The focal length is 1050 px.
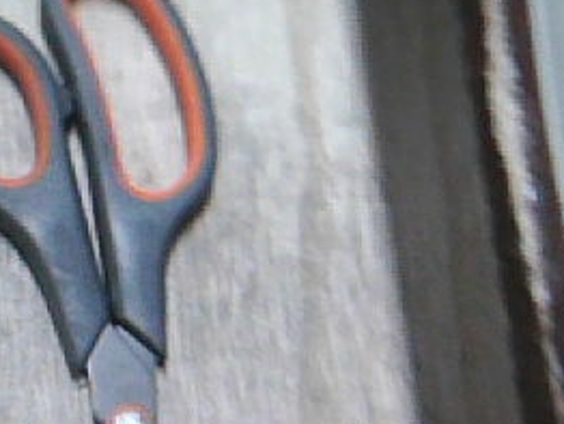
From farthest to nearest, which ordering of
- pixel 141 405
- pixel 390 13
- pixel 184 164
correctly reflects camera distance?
1. pixel 390 13
2. pixel 184 164
3. pixel 141 405

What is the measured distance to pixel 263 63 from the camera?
0.29 metres

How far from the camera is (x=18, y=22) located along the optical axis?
0.878 ft

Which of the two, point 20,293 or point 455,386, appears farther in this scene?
point 455,386

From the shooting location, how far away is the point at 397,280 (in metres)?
0.28

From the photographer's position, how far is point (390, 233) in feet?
0.93

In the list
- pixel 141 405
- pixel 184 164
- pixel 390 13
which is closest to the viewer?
pixel 141 405

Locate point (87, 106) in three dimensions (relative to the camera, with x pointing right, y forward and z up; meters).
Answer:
(-0.048, 0.257, 0.026)

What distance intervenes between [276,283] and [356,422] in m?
0.04

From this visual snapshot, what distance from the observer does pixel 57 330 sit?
0.24m

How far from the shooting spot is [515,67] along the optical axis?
19.3 centimetres

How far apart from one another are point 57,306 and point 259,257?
0.181 ft

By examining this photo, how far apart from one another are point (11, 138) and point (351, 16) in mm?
101

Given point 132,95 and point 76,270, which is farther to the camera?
point 132,95

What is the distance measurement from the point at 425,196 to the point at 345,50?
0.152 ft

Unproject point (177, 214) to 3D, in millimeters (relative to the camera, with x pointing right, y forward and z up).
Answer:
(-25, 256, -1)

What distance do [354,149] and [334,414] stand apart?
0.07 meters

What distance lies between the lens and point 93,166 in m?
0.25

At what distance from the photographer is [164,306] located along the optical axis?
250 mm

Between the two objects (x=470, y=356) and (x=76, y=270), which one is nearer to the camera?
(x=76, y=270)

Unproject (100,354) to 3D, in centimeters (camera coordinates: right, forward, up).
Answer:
(-4.3, 24.4, -3.3)

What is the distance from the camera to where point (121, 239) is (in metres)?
0.25

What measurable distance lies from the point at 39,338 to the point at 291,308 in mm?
64
